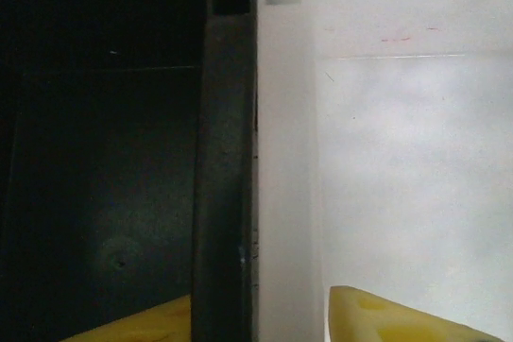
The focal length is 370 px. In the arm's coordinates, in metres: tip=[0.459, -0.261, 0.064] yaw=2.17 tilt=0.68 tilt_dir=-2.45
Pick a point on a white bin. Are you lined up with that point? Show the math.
White bin: pixel (435, 181)
Spot straight below the gripper: (274, 307)
Gap right in the image ≈ 0.057 m
Gap up in the image ≈ 0.039 m
Image right, in the arm's axes = (cos(yaw), sin(yaw)) = (cos(2.17), sin(2.17)) = (-0.564, 0.826)
Image up, in the arm's axes = (-sin(yaw), cos(yaw)) = (-0.826, -0.564)
Move = gap right × image right + gap up × image up = 0.057 × (-0.564, 0.826) + 0.039 × (-0.826, -0.564) = (-0.064, 0.025) m
New position = tip + move = (0.459, -0.261) + (-0.064, 0.025) = (0.395, -0.236) m
Length of the move = √((-0.064)² + 0.025²) = 0.069 m
Lined up (within 0.02 m)? 0.069 ≥ 0.02, so no
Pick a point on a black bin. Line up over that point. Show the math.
Black bin: pixel (85, 181)
Spot straight below the gripper: (274, 307)
Gap right in the image ≈ -0.078 m
Gap up in the image ≈ 0.042 m
Image right, in the arm's axes = (cos(yaw), sin(yaw)) = (cos(2.17), sin(2.17)) = (-0.564, 0.826)
Image up, in the arm's axes = (-sin(yaw), cos(yaw)) = (-0.826, -0.564)
Move = gap right × image right + gap up × image up = -0.078 × (-0.564, 0.826) + 0.042 × (-0.826, -0.564) = (0.009, -0.088) m
New position = tip + move = (0.459, -0.261) + (0.009, -0.088) = (0.468, -0.349) m
Length of the move = √(0.009² + (-0.088)²) = 0.088 m
Lined up already (within 0.02 m)? 0.088 ≥ 0.02, so no
